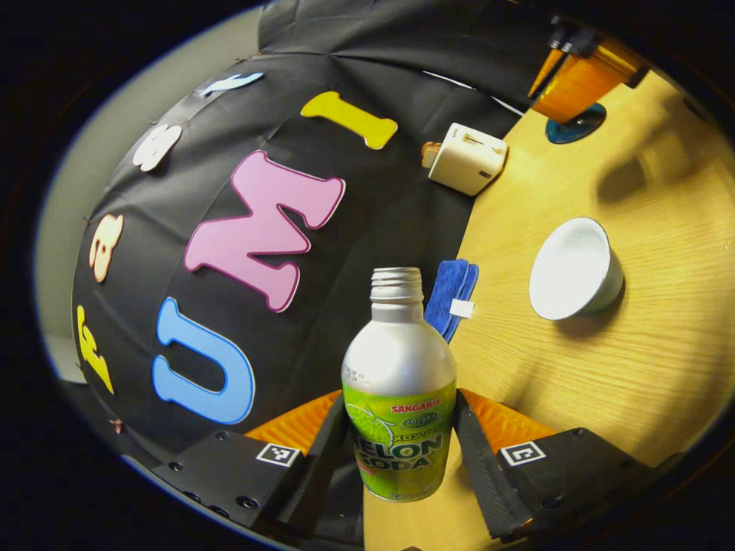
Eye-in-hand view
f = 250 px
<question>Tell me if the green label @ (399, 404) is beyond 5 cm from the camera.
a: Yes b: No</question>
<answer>a</answer>
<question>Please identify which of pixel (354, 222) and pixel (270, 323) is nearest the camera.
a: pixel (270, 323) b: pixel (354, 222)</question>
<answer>a</answer>
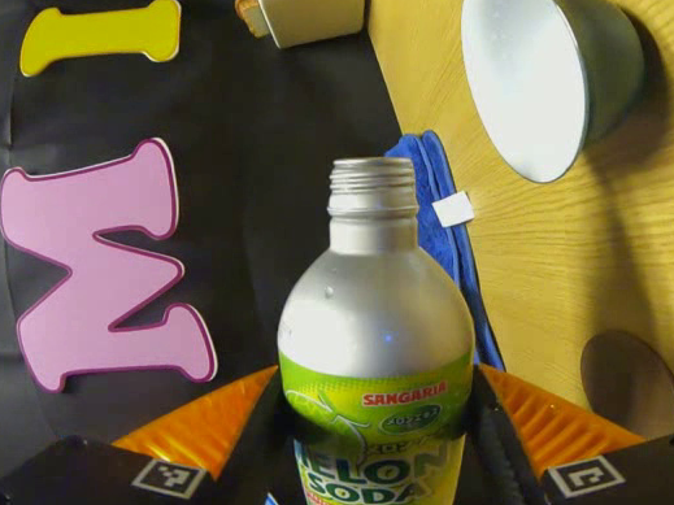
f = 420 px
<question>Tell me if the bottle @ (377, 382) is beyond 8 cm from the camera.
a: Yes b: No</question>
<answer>a</answer>
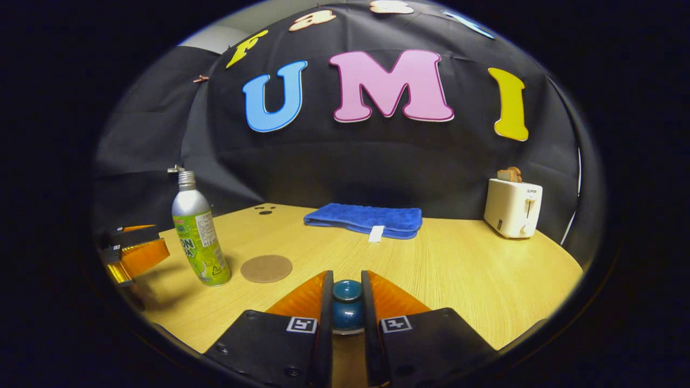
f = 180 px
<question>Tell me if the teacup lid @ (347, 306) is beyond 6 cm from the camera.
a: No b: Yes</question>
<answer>b</answer>
